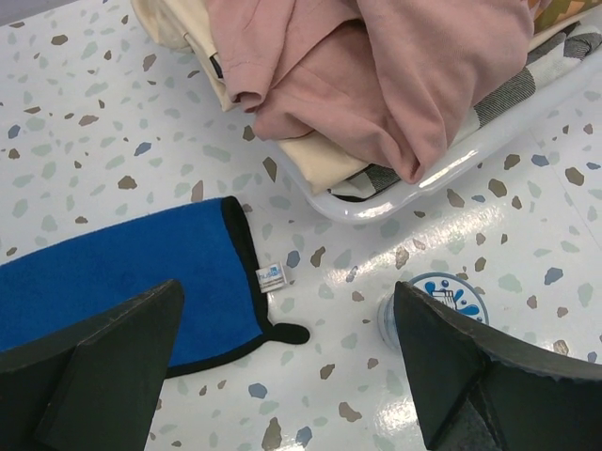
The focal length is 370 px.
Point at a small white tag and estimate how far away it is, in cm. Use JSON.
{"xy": [273, 279], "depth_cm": 31.7}
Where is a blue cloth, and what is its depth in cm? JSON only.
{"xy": [70, 281], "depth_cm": 32.9}
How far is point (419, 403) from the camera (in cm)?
11.5
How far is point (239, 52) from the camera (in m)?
0.206
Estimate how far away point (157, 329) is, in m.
0.122
